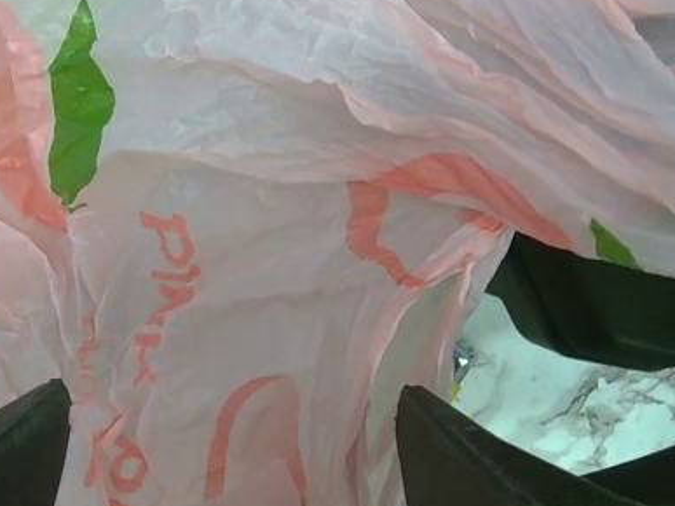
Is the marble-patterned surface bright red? No, it is whitish with grey veining.
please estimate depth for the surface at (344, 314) approx. 0.158 meters
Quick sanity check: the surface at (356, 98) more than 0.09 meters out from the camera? yes
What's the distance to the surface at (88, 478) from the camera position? approx. 0.163 meters
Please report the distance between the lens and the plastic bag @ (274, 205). approx. 0.156 meters
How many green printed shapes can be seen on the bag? Two green printed shapes can be seen.
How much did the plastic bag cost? Can't tell from the photo.
